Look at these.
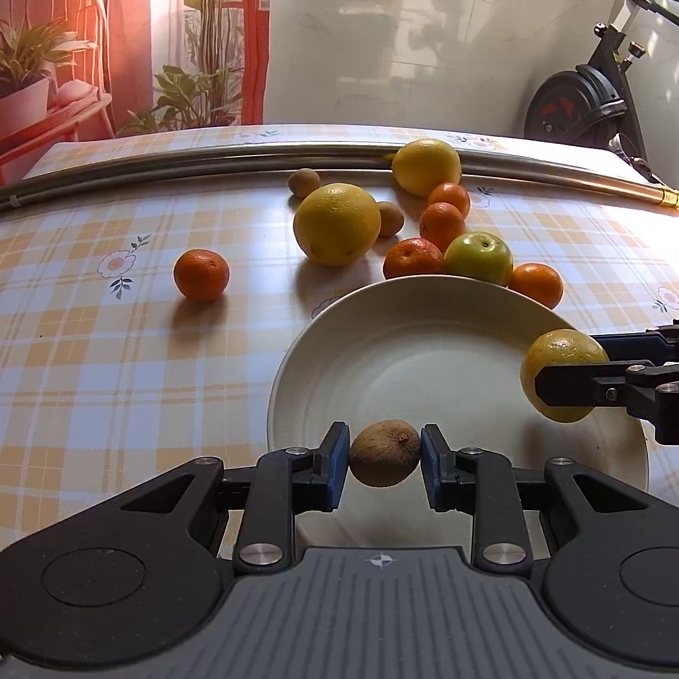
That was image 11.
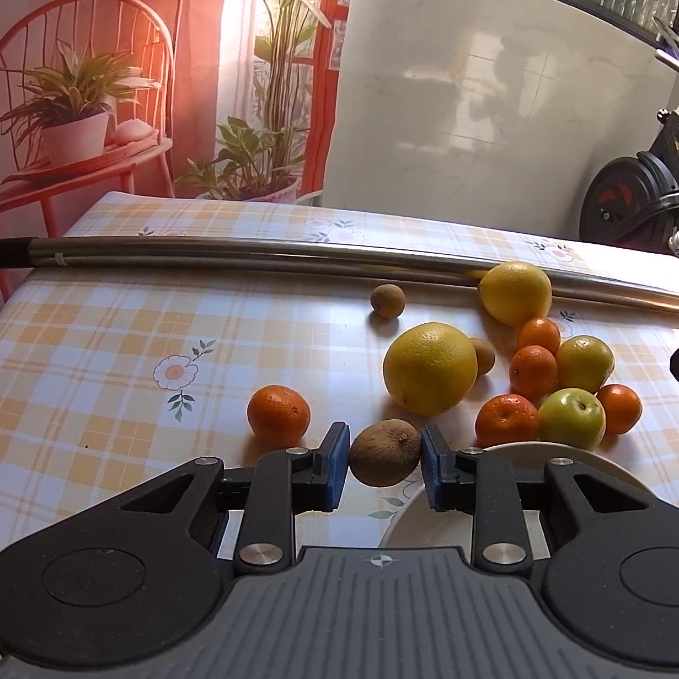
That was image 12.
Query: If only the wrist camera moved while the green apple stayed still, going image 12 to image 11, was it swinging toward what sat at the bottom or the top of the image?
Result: The bottom
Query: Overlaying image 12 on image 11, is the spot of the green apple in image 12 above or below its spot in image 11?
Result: Below
